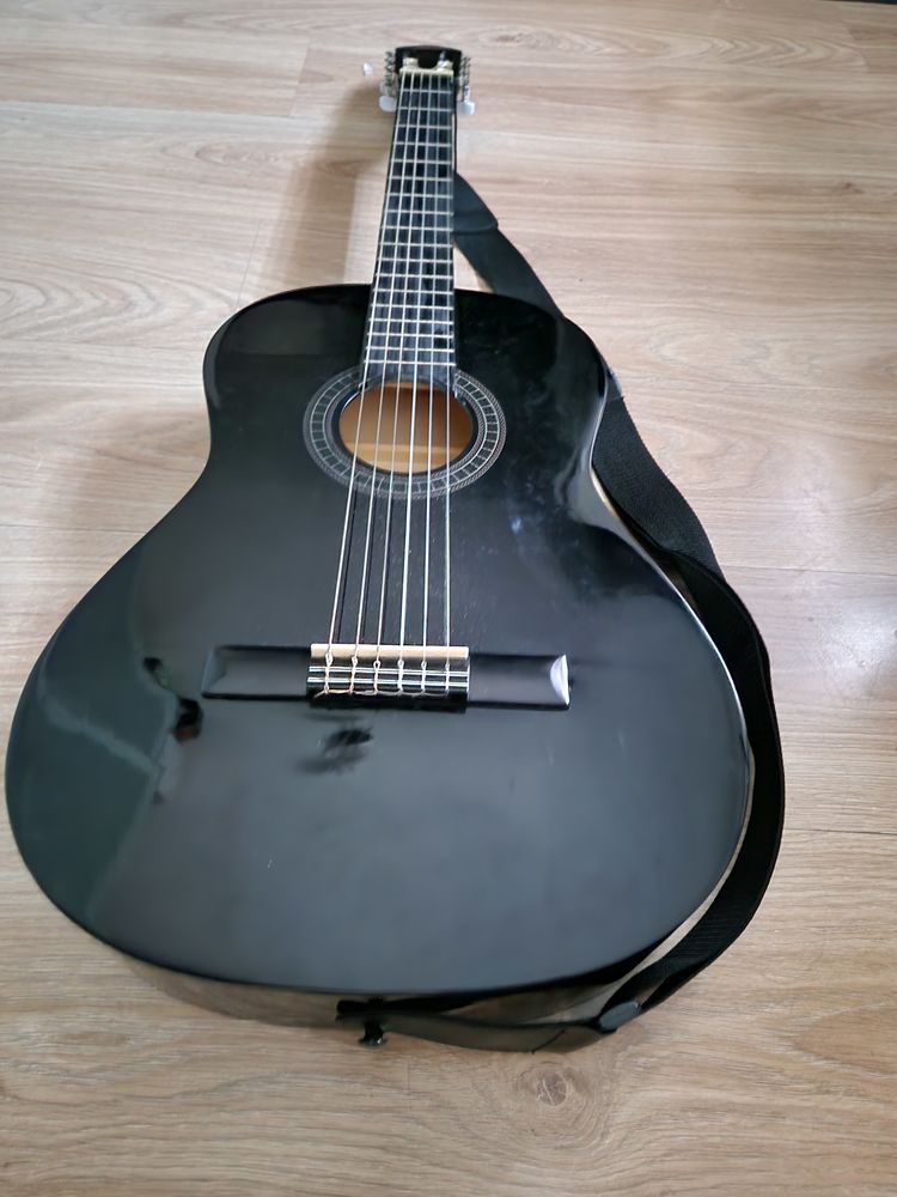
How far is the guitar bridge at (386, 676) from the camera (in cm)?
40.6
